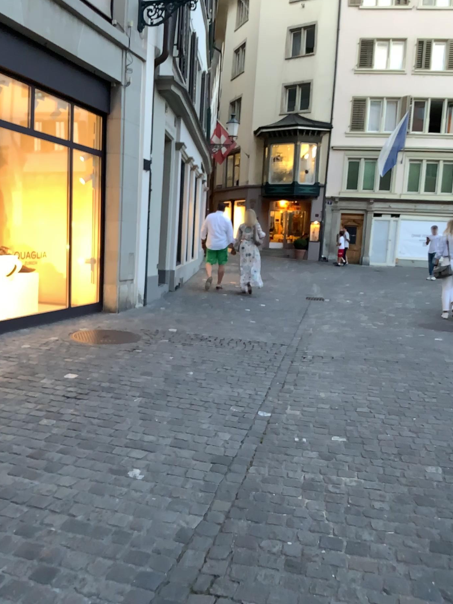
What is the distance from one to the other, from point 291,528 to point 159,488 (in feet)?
2.22

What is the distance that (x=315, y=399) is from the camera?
407 centimetres

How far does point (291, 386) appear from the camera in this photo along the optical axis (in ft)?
14.4

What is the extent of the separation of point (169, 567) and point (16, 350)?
340 cm

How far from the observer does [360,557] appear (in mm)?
2111

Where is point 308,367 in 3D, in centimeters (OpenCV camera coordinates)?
(77, 62, 498)

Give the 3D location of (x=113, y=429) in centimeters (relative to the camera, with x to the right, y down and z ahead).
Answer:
(-70, 78, 327)

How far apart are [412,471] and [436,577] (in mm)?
903

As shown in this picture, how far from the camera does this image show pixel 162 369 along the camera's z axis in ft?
15.2

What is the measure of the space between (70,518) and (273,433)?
144cm

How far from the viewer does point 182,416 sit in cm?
357

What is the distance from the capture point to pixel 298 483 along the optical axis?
2.71 meters

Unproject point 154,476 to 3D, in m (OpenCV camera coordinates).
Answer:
(-0.37, 0.89, 2.72)

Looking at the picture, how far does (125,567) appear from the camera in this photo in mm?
2011

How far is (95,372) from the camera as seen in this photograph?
440 cm

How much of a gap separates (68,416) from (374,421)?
2043 mm

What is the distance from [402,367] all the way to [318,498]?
108 inches

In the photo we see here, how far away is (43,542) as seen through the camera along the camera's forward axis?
212 centimetres
